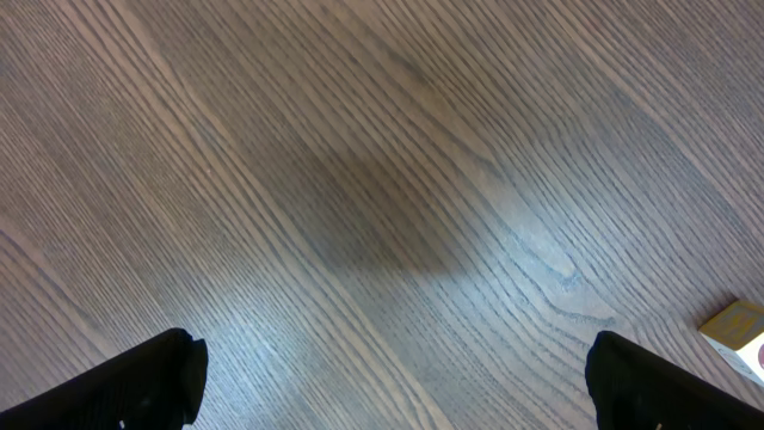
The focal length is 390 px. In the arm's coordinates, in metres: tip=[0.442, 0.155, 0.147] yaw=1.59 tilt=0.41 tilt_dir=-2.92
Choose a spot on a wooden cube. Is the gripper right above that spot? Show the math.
Wooden cube: pixel (733, 330)
Going straight down, the gripper lands at: (403, 255)
Gap right in the picture ≈ 0.182 m
Gap up in the picture ≈ -0.034 m
Picture right, in the arm's axes = (cos(yaw), sin(yaw)) = (cos(1.59), sin(1.59)) = (-0.019, 1.000)
Picture up, in the arm's axes = (-sin(yaw), cos(yaw)) = (-1.000, -0.019)
Move = gap right · picture right + gap up · picture up = 0.182 · (-0.019, 1.000) + (-0.034) · (-1.000, -0.019) = (0.031, 0.183) m
Goal = tip + move = (0.442, 0.155) + (0.031, 0.183) = (0.473, 0.338) m
Distance to move = √(0.031² + 0.183²) = 0.186 m
Lined up (within 0.02 m)? 0.186 ≥ 0.02, so no
